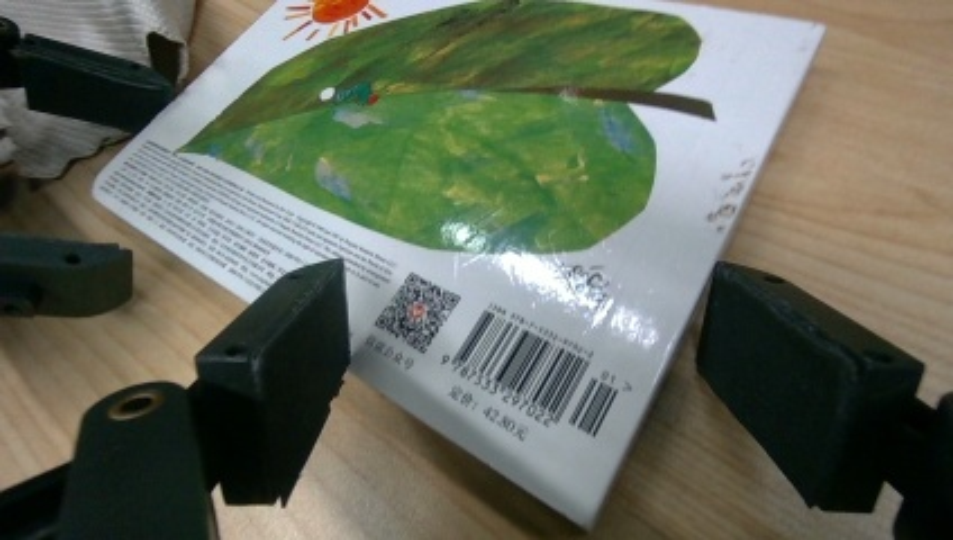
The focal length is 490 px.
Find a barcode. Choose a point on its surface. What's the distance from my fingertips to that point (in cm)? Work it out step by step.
Where the fingertips would meet: at (514, 297), depth ~ 11.2 cm
Barcode: at (506, 354), depth ~ 8.7 cm
Forward = object depth - fingertip depth = 8.7 - 11.2 = -2.5 cm
Right of the fingertips ~ -0.3 cm
Down from the fingertips ~ 0.9 cm
Straight-line distance = sqrt(forward**2 + right**2 + down**2) = sqrt((-2.5)**2 + (-0.3)**2 + 0.9**2) = 2.7 cm
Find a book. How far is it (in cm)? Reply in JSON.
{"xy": [506, 149], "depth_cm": 10.9}
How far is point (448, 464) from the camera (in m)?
0.10
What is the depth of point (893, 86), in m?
0.12
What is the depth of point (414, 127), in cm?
12.4
